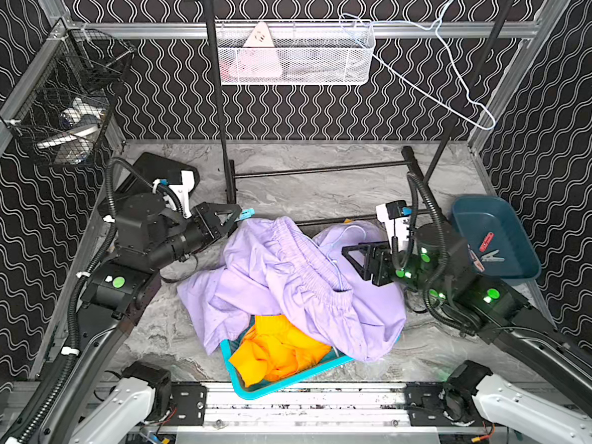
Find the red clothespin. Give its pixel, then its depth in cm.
(488, 237), 97.7 cm
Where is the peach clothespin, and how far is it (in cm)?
(477, 263), 94.3 cm
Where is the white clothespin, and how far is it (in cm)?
(490, 257), 95.9 cm
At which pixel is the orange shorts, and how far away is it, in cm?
(273, 348), 78.5 cm
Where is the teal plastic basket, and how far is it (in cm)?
(334, 363), 73.0 cm
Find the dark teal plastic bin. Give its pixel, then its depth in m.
(475, 217), 1.054 m
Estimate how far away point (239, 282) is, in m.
0.818
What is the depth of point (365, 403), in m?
0.775
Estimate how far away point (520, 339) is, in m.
0.487
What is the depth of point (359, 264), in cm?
68.9
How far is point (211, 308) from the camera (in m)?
0.758
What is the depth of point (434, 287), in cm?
58.1
